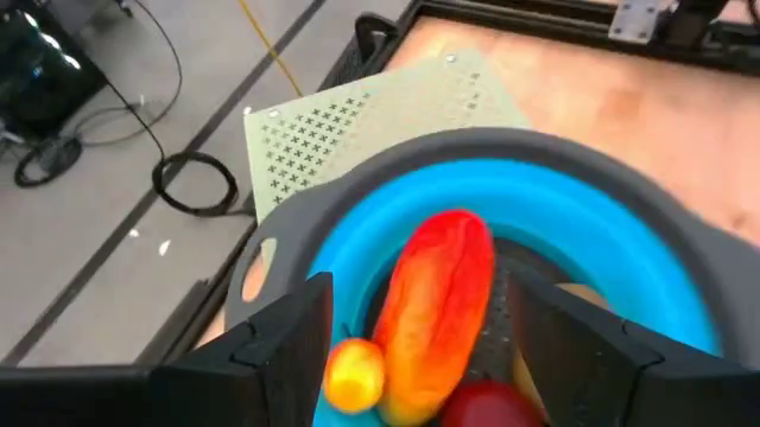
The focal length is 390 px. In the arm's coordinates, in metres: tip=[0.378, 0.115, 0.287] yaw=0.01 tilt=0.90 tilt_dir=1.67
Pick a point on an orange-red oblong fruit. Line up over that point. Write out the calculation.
Orange-red oblong fruit: at (429, 325)
Spot straight below the gripper: (425, 350)
Error right in the image ≈ 0.002 m
Error up in the image ≈ 0.011 m
Image right, in the arm's axes = (cos(yaw), sin(yaw)) = (cos(0.01), sin(0.01)) = (1.000, 0.010)
Image up, in the arm's axes = (-sin(yaw), cos(yaw)) = (-0.010, 1.000)
Move = error right × image right + error up × image up = 0.002 × (1.000, 0.010) + 0.011 × (-0.010, 1.000) = (0.002, 0.011) m
Target = tip + move = (0.378, 0.115) + (0.002, 0.011) = (0.380, 0.126) m
Distance to move = √(0.002² + 0.011²) = 0.011 m
Already lined up (within 0.02 m)? 0.011 < 0.02, so yes
